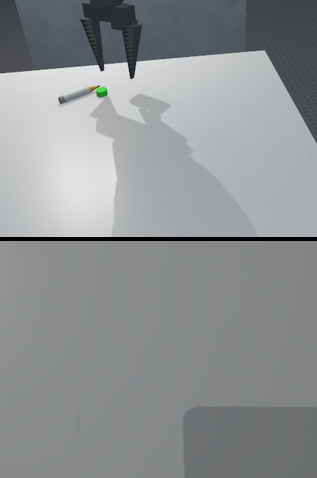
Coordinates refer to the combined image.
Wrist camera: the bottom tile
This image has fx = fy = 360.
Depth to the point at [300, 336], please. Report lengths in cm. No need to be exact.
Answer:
15cm
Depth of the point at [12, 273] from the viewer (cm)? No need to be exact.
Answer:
13cm
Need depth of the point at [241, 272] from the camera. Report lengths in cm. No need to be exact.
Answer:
15cm
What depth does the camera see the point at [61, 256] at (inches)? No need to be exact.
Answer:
5in
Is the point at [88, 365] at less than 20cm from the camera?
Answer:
yes
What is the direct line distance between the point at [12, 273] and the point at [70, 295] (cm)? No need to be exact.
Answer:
2cm
